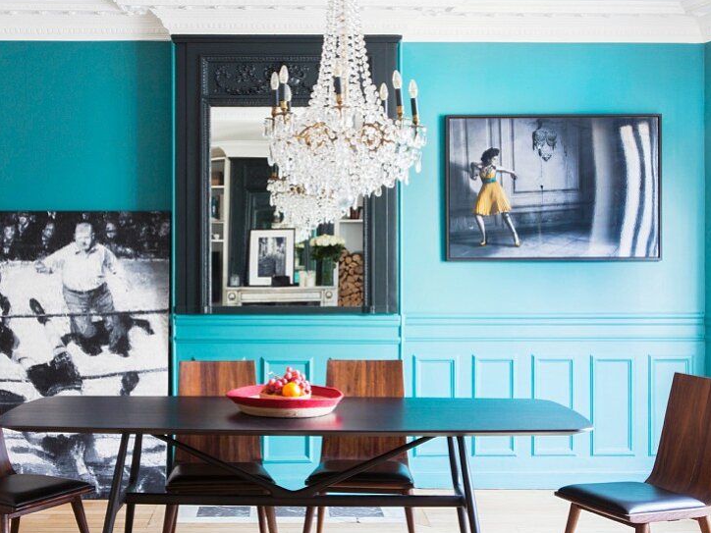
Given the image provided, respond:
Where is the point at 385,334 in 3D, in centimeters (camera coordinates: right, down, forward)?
(17, 39, 512)

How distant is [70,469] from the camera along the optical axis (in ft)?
16.1

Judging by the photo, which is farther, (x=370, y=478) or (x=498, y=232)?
(x=498, y=232)

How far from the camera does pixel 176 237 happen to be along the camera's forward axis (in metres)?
5.04

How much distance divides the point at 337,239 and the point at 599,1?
2.03 metres

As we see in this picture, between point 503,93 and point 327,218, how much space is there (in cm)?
131

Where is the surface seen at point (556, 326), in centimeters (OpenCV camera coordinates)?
(119, 36, 529)

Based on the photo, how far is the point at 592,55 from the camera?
210 inches

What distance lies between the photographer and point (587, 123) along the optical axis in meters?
5.28

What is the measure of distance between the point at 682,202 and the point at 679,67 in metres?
0.81

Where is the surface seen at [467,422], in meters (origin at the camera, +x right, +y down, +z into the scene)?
(0.42, 0.59, 3.34)

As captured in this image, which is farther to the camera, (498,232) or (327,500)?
(498,232)

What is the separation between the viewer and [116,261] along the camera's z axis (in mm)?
5039

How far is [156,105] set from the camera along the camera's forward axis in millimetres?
5125

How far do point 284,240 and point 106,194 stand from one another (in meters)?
1.10

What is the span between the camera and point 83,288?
500 centimetres

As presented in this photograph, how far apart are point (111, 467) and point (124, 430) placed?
6.30 feet

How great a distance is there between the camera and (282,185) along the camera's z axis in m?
4.93

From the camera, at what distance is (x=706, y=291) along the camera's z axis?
211 inches

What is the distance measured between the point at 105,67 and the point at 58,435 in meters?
2.15

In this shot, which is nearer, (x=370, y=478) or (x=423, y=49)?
(x=370, y=478)
